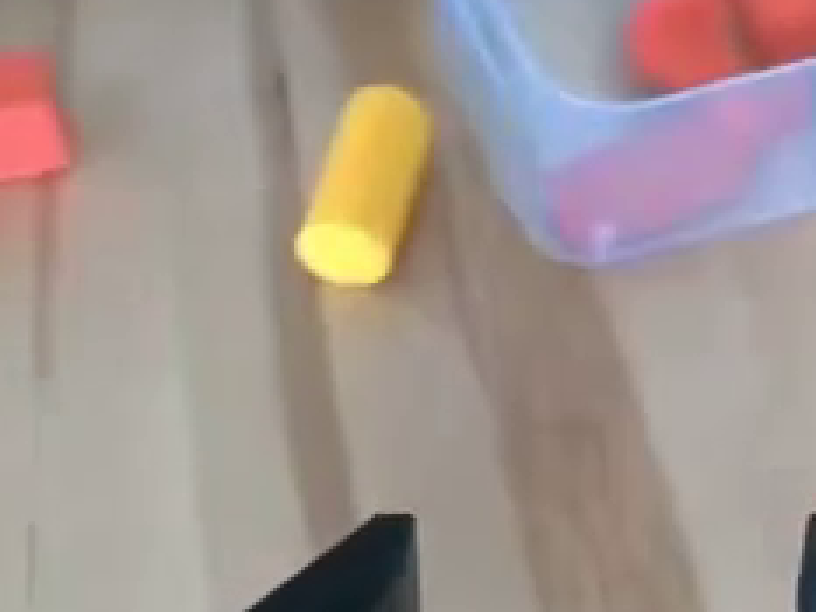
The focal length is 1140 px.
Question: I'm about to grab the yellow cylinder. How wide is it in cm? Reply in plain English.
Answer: Close to 2.9 cm.

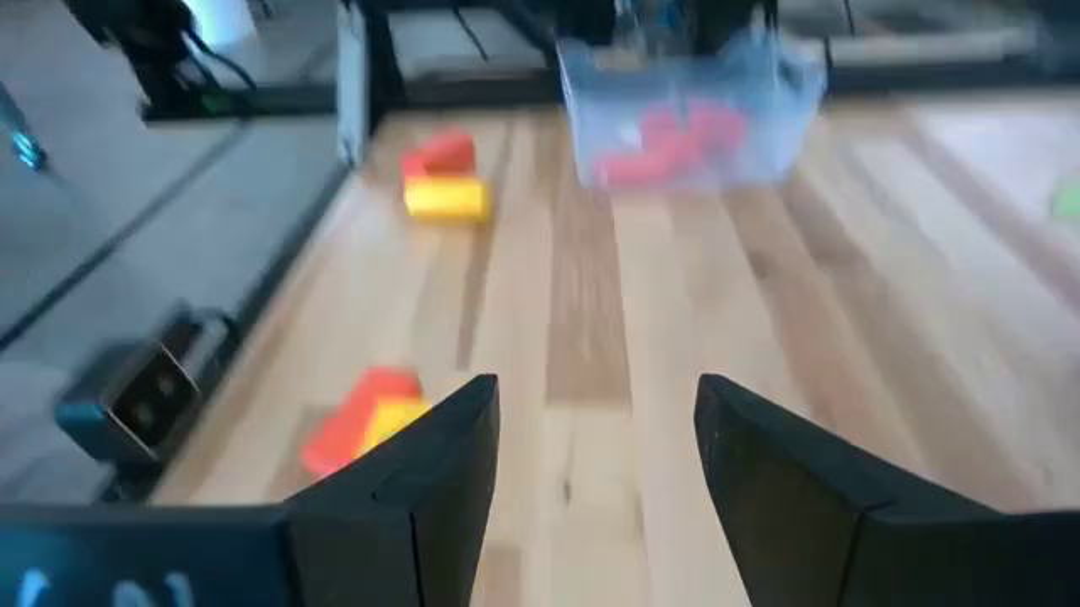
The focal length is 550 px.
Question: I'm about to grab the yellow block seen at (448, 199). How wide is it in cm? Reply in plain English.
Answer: Close to 3.2 cm.

